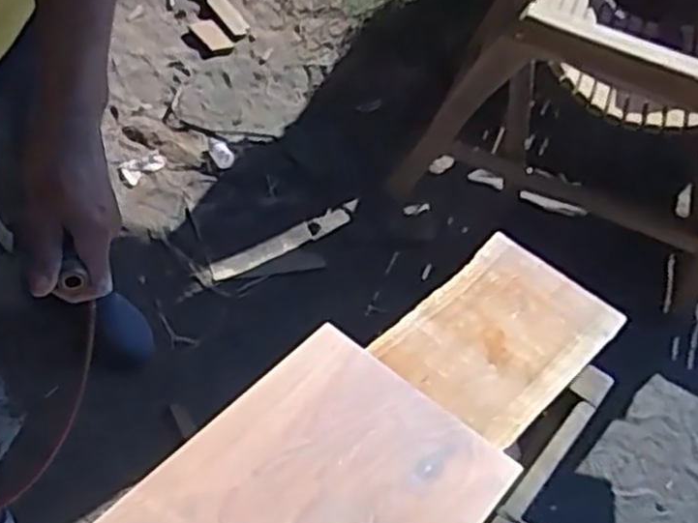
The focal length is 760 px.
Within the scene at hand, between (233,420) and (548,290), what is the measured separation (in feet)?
1.636

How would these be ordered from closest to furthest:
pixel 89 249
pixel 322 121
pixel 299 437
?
1. pixel 89 249
2. pixel 299 437
3. pixel 322 121

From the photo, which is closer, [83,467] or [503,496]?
[503,496]

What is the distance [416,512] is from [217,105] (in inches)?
53.19

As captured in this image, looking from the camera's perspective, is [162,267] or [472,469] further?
[162,267]

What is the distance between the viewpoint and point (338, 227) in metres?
1.734

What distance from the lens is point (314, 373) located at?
0.898m

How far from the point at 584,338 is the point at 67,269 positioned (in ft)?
2.352

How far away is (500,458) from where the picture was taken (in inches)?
34.07

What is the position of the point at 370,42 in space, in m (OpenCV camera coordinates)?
(0.045, -0.597, 2.191)

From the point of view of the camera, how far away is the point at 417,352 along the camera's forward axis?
976 mm

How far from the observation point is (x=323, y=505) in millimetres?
779

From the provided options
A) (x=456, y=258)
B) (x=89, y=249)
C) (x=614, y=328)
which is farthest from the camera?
(x=456, y=258)

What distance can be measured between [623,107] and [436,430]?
97.5 cm

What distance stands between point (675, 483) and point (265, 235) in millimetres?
924

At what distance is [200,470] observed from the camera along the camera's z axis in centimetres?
77.4

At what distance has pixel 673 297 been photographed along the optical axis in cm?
178.3

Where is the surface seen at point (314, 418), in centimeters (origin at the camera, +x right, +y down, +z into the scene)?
(-4.2, 18.1, 86.0)

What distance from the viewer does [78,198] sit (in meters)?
0.550

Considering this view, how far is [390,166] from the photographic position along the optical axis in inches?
72.72

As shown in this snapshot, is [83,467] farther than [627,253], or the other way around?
[627,253]

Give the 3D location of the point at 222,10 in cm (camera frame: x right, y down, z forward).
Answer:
(-35.9, -68.7, 213.7)

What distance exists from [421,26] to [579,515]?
1.455 m
